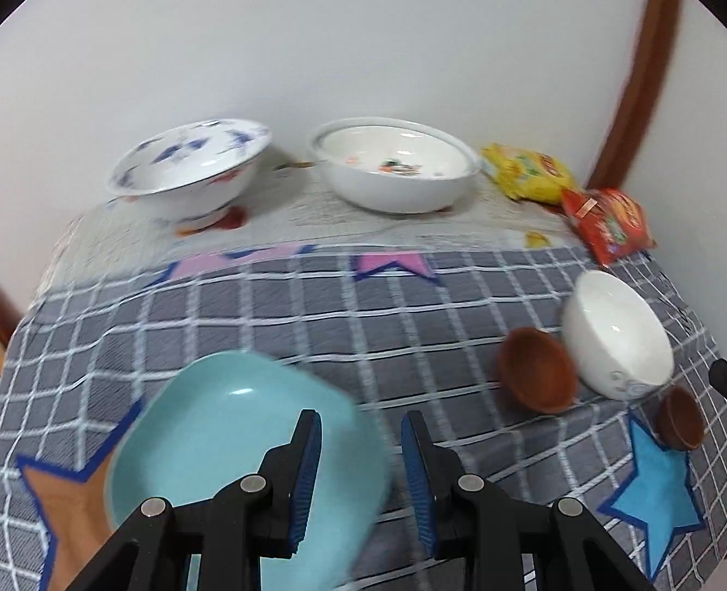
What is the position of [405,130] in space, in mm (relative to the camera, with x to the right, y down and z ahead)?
(58, -233, 428)

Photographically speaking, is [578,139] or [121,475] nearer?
[121,475]

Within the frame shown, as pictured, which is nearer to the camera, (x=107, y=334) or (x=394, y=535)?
(x=394, y=535)

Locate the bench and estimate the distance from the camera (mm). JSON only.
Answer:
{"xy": [312, 306], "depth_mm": 265}

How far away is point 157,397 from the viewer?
0.168 metres

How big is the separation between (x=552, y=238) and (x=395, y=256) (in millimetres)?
231

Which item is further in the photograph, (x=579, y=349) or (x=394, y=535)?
(x=579, y=349)

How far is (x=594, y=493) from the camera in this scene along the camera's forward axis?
0.572 feet

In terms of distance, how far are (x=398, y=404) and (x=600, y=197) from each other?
0.412 meters

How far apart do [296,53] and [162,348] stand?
37.6 cm

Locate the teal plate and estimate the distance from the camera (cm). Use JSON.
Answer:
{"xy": [236, 409], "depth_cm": 18.7}

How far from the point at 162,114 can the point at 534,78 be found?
564mm

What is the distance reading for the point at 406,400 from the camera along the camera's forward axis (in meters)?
0.220

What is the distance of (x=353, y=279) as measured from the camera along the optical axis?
28.5 cm

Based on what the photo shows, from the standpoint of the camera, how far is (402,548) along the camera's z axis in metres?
0.148

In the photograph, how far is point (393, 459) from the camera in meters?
0.182

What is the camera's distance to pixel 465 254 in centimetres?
32.7

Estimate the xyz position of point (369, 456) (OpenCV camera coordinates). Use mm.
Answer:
(3, 89, 171)

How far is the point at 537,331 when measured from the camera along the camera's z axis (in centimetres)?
24.0
